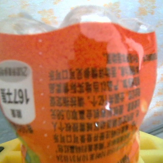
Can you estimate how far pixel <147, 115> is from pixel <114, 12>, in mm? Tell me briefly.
Close to 598 millimetres.
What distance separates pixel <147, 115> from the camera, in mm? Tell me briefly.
Pixel <147, 115> sits about 742 millimetres away.
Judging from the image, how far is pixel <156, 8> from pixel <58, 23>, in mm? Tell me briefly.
It's about 288 millimetres.
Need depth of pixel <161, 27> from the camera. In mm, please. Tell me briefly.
409 millimetres from the camera.
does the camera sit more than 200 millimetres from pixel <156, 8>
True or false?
True.
